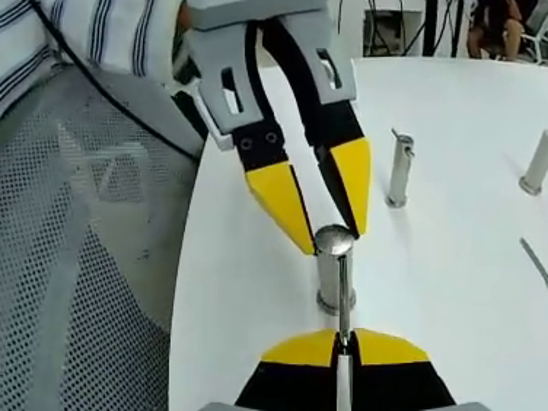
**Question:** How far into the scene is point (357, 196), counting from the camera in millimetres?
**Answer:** roughly 145 millimeters

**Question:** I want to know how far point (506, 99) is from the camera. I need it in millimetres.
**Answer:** roughly 359 millimeters

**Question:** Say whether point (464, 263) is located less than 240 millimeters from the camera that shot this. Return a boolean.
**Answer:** true

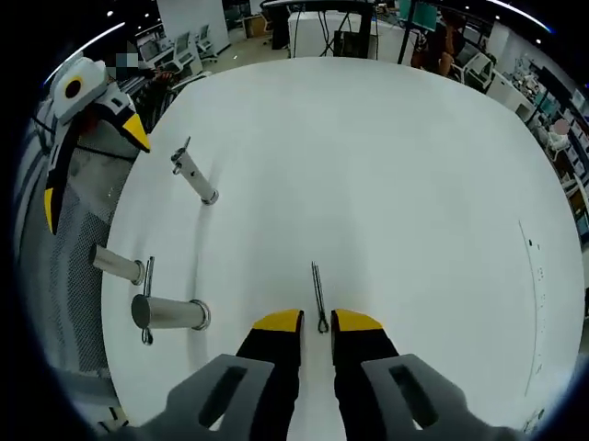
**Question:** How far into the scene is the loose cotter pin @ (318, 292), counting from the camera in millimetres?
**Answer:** roughly 132 millimeters

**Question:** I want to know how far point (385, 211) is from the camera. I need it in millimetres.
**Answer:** roughly 157 millimeters

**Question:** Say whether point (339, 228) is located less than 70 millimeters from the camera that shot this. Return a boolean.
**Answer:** false

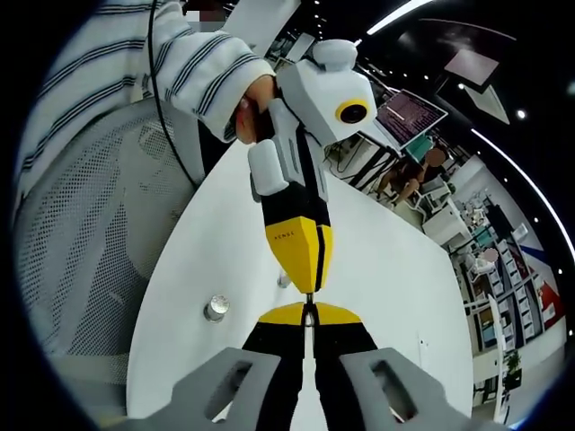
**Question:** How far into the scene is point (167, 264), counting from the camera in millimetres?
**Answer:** roughly 202 millimeters

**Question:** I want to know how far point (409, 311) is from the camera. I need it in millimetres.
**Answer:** roughly 390 millimeters

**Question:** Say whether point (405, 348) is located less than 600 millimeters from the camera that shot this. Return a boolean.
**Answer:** true

